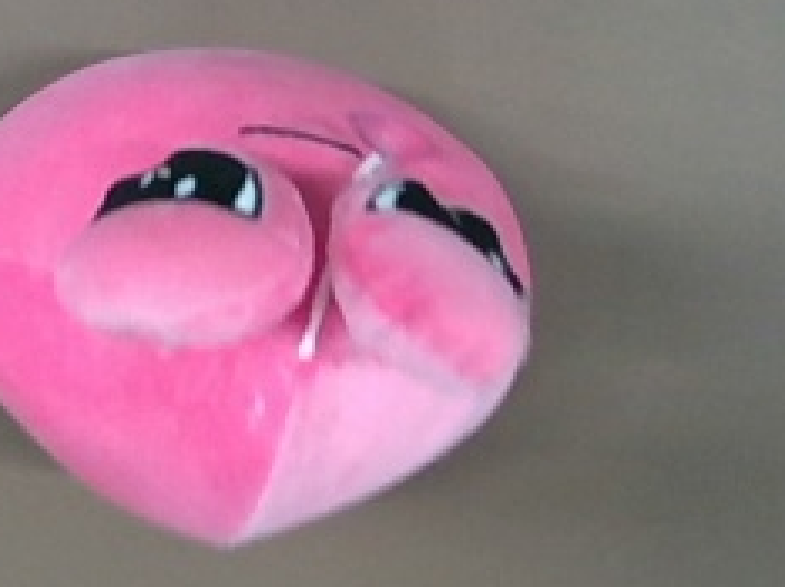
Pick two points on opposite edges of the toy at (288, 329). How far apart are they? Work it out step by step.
Physical span ≈ 15.7 cm
Opposite edges: (48, 90), (423, 464)
Span in pixels = sqrt((423 - 48)^2 + (464 - 90)^2) = 530 px
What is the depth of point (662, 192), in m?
0.47
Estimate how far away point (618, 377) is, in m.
0.49
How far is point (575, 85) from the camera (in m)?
0.46
